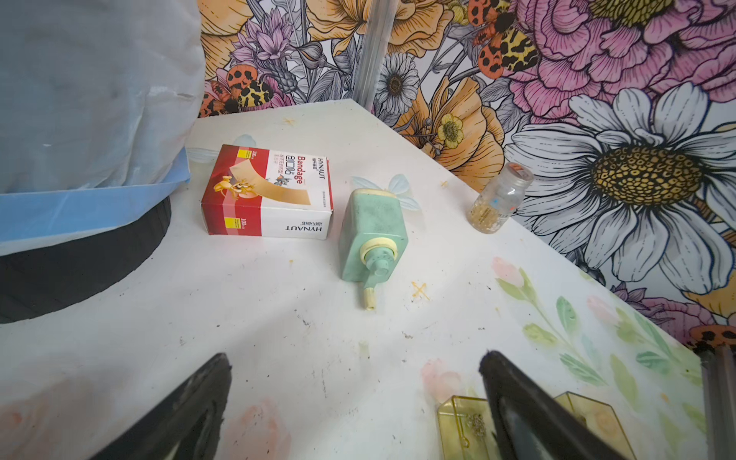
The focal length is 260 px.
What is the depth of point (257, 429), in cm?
18.7
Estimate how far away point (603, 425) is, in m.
0.222
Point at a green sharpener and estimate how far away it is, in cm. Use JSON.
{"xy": [374, 238], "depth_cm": 23.6}
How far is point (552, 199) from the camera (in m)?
0.442
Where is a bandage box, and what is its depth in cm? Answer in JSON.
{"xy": [266, 195], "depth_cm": 28.3}
